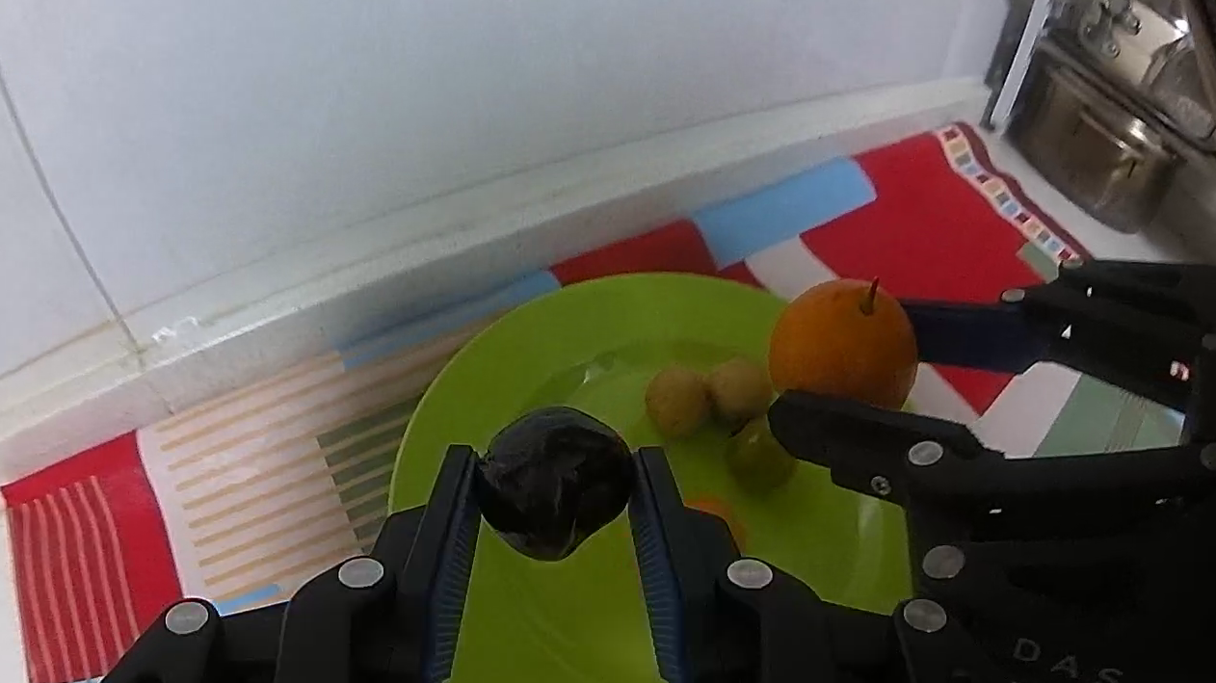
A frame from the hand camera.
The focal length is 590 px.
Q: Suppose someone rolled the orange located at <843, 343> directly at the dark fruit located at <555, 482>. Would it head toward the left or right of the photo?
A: left
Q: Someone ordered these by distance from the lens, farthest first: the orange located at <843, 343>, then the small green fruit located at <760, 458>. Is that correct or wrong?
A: wrong
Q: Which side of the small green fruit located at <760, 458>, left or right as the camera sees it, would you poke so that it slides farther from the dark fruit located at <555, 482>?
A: left
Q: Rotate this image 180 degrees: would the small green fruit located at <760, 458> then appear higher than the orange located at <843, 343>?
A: yes
